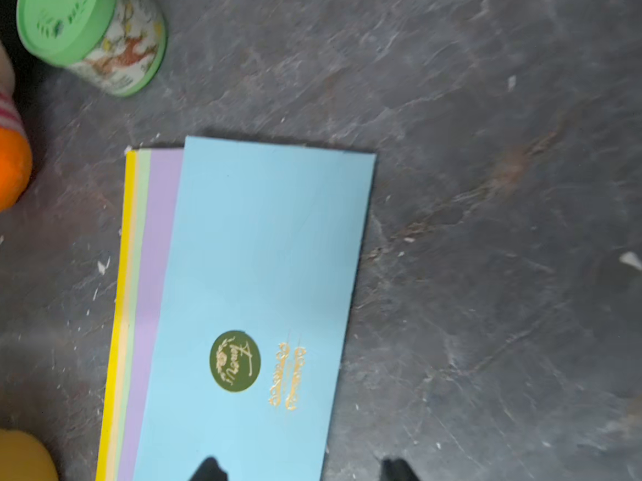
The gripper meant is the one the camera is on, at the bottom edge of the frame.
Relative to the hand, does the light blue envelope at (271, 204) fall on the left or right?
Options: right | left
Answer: left
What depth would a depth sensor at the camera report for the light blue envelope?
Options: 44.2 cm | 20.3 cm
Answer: 20.3 cm
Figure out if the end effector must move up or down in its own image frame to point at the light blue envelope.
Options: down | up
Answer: up
